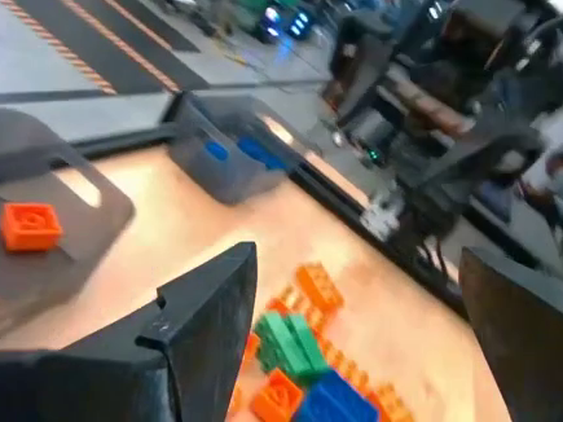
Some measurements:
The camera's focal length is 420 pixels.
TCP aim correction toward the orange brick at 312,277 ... left 2.1 cm, then down 21.4 cm
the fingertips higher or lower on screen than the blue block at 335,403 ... higher
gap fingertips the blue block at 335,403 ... 31.0 cm
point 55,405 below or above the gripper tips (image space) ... below
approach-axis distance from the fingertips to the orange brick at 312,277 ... 34.6 cm
